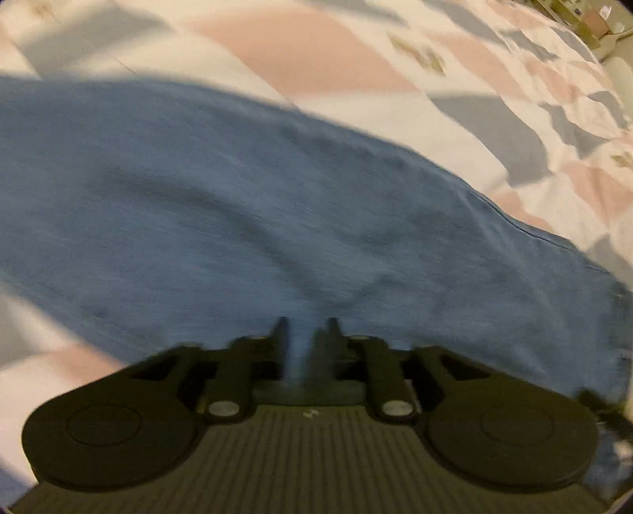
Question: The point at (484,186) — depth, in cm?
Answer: About 23.0 cm from the camera.

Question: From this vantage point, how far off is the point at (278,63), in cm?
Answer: It's roughly 19.3 cm from the lens.

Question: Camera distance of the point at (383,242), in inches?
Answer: Approximately 6.9 in.

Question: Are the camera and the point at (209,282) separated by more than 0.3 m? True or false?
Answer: false

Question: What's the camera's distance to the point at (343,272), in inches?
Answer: That's 6.5 in.

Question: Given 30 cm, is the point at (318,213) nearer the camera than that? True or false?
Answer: true

